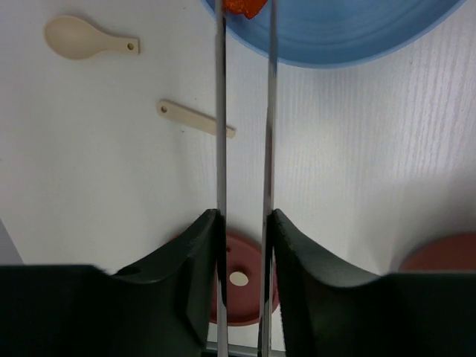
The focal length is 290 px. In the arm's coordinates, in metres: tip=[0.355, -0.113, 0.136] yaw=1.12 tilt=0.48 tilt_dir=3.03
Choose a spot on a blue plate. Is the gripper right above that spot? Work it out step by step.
Blue plate: at (324, 33)
Spot straight below the gripper: (268, 146)
Offset right in the image: about 0.040 m
Offset up in the image: about 0.088 m
Image right, in the arm's axes = (cos(yaw), sin(yaw)) = (cos(1.12), sin(1.12)) = (0.436, 0.900)
Image up, in the arm's axes = (-sin(yaw), cos(yaw)) = (-0.900, 0.436)
Move = offset right * image right + offset up * image up = 0.040 * (0.436, 0.900) + 0.088 * (-0.900, 0.436) = (-0.062, 0.074) m
Goal = tip + move = (0.355, -0.113) + (-0.062, 0.074) = (0.293, -0.039) m
Length of the move = sqrt((-0.062)^2 + 0.074^2) = 0.097 m
Lined up (within 0.02 m)? 0.097 >= 0.02, so no
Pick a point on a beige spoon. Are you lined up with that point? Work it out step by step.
Beige spoon: at (70, 36)
Spot straight below the gripper: (268, 146)
Offset right in the image: about -0.163 m
Offset up in the image: about 0.090 m
Image right, in the arm's axes = (cos(yaw), sin(yaw)) = (cos(1.12), sin(1.12)) = (0.436, 0.900)
Image up, in the arm's axes = (-sin(yaw), cos(yaw)) = (-0.900, 0.436)
Move = offset right * image right + offset up * image up = -0.163 * (0.436, 0.900) + 0.090 * (-0.900, 0.436) = (-0.152, -0.107) m
Goal = tip + move = (0.355, -0.113) + (-0.152, -0.107) = (0.203, -0.220) m
Length of the move = sqrt((-0.152)^2 + (-0.107)^2) = 0.186 m
Lined up (within 0.02 m)? 0.186 >= 0.02, so no
